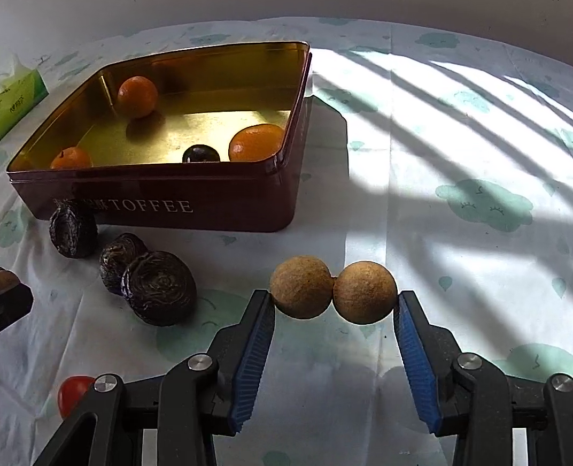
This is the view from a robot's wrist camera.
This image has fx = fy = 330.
Q: How far away from the viewer does pixel (215,5) sit?
A: ~0.571 m
Q: Tell me if pixel (496,290) is farther away than pixel (99,292). Return a boolean.
A: false
Q: Which is closer to where the photo was taken from, pixel (517,6) or pixel (341,360)?
A: pixel (341,360)
Q: How far back from the lens is pixel (308,222)?
A: ~0.193 m
Q: Between pixel (546,322) and pixel (215,5), what's the distance?
A: ~0.753 m
Q: How far off is pixel (546,322) from whoever took this picture?
A: ~0.132 m
Q: Not the pixel distance, the real one: how far is pixel (496,290) from pixel (308,222)?
A: ~0.115 m
